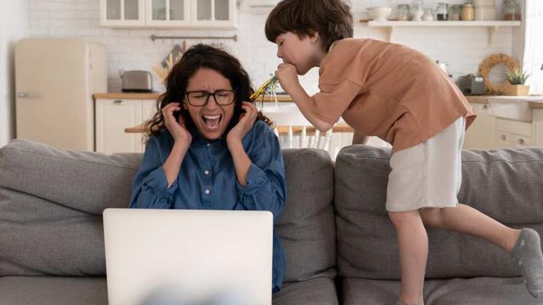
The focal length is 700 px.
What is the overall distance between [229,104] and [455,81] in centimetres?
500

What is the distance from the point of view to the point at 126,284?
5.02 ft

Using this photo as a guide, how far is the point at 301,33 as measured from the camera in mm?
2206

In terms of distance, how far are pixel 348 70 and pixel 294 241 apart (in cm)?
53

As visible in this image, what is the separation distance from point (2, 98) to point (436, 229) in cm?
472

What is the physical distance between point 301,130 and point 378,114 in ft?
5.68

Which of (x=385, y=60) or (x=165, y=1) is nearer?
(x=385, y=60)

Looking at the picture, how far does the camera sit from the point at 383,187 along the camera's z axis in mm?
2094

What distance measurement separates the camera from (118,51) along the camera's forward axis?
264 inches

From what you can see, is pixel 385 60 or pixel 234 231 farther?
pixel 385 60

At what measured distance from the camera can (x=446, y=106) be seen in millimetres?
1998

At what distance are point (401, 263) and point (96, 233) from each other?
2.91ft

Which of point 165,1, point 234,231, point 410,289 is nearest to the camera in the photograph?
point 234,231

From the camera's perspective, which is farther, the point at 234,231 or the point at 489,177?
the point at 489,177

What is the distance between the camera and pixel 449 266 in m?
2.07

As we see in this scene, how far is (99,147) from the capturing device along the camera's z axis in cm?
626

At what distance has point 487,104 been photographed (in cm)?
554

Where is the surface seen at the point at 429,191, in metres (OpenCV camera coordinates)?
(0.44, 0.11, 1.94)

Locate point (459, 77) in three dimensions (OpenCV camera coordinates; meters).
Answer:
(1.79, -0.71, 6.62)

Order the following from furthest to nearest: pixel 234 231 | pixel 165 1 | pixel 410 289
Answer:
pixel 165 1 → pixel 410 289 → pixel 234 231

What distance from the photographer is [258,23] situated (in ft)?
22.1

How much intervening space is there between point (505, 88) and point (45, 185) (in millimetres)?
5183

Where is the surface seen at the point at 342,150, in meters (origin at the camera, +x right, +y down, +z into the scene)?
(0.22, -0.01, 2.18)
